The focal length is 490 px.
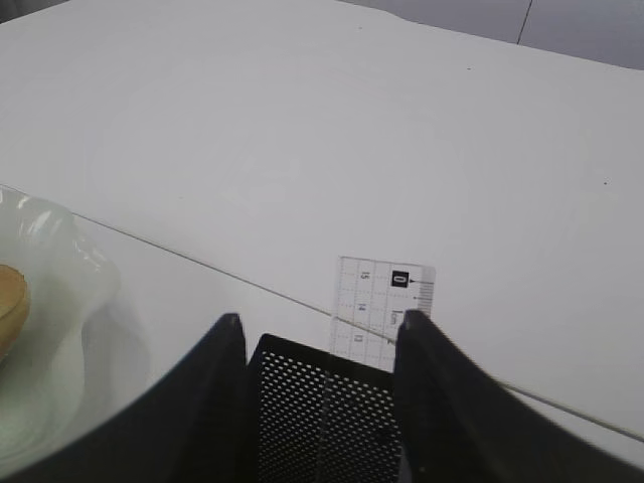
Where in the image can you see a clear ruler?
(384, 307)

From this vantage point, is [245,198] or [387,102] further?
[387,102]

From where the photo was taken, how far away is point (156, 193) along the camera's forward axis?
395 millimetres

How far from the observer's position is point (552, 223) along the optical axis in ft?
1.310

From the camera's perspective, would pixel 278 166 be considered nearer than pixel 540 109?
Yes

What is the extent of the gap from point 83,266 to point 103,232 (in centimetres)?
8.5

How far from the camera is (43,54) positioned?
0.581m

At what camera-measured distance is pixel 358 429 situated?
158 mm

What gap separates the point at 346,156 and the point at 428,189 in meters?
0.083

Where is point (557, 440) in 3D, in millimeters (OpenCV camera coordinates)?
(32, 30, 68)

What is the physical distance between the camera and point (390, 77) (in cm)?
59.9

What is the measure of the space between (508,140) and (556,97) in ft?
0.458

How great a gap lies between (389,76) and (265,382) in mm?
502

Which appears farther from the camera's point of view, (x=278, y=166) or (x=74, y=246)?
(x=278, y=166)

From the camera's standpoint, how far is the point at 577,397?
27.9 cm

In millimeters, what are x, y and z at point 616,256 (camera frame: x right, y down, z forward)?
(219, 25, 374)

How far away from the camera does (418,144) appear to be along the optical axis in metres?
0.484

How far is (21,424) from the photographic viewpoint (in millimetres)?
236
